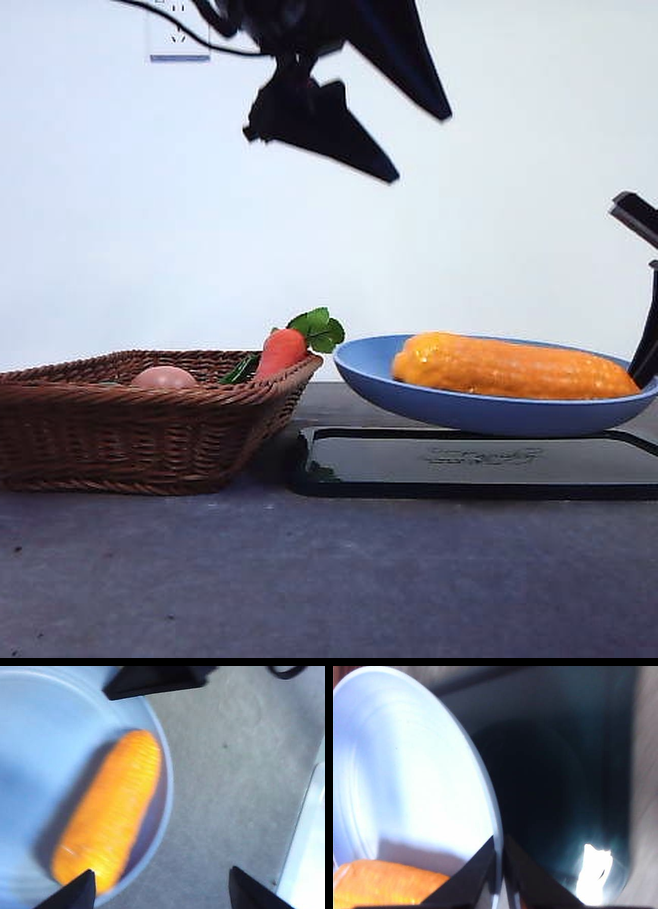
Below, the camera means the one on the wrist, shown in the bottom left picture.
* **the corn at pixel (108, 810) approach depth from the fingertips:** 0.133 m
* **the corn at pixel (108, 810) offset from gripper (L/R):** 0.042 m left
